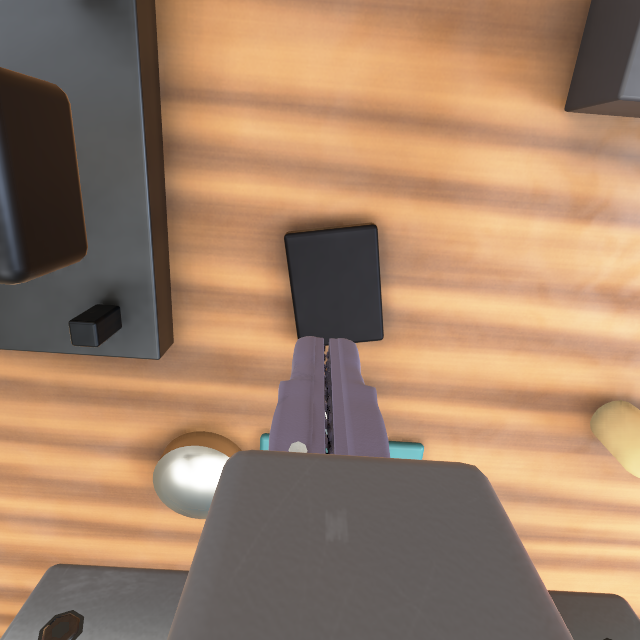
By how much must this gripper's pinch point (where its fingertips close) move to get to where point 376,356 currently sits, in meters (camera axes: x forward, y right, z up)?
(0.136, 0.040, -0.012)

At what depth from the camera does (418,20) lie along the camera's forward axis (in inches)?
9.11

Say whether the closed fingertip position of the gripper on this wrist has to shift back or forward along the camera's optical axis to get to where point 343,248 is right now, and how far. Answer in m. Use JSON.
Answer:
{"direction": "forward", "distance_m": 0.094}

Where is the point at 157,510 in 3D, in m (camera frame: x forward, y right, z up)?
(0.355, -0.140, -0.164)

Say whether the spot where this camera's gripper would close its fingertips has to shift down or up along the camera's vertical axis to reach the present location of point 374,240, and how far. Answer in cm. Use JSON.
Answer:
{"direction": "up", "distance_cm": 6.5}

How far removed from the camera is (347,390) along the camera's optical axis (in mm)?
125

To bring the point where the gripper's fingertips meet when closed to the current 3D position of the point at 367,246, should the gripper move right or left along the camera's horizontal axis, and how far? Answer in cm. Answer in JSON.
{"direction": "right", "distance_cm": 2.8}

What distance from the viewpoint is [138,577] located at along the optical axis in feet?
0.18

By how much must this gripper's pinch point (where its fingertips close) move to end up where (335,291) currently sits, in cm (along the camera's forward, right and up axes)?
(10.4, 0.8, 3.4)

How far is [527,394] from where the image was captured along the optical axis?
315mm

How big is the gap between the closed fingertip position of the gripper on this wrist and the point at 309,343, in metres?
0.01

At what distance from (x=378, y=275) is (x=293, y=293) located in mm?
57

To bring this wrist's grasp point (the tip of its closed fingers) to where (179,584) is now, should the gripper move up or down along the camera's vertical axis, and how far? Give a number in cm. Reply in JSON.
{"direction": "down", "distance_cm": 2.1}

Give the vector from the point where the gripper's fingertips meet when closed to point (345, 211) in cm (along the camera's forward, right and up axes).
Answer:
(10.0, 1.4, 8.5)

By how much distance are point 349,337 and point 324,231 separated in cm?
7.4

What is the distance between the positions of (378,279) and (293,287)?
5.6 cm

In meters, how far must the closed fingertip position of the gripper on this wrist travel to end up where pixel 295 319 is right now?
0.12

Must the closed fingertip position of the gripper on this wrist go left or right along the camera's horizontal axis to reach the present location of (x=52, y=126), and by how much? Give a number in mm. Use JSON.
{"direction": "left", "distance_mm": 72}

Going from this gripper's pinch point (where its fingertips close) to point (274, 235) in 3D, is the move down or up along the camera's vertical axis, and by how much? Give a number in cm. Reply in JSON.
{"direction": "up", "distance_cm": 7.1}

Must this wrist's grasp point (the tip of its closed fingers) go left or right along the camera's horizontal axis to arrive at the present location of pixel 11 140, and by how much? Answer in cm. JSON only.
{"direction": "left", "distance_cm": 7.2}
